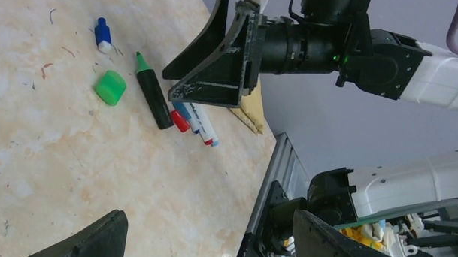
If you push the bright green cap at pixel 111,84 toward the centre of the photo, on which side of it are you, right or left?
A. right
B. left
B
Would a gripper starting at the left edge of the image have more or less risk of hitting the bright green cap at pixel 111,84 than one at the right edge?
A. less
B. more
B
